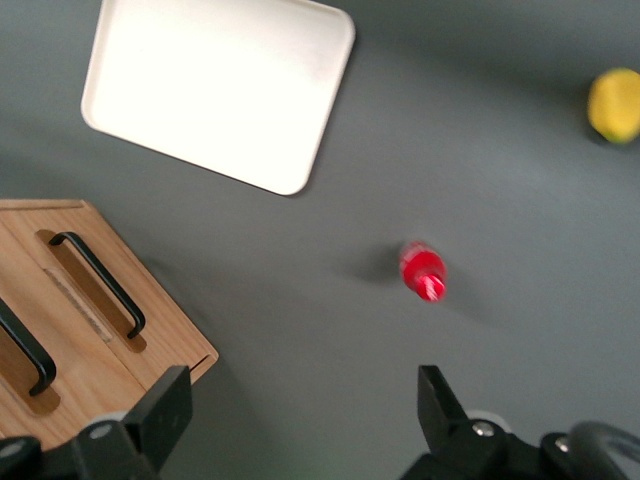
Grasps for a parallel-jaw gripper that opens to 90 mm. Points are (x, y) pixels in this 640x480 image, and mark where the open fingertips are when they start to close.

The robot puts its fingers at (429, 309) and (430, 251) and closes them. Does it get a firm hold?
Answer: Yes

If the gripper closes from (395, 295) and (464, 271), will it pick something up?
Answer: Yes

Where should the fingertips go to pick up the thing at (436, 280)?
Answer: [[421, 312], [423, 247]]

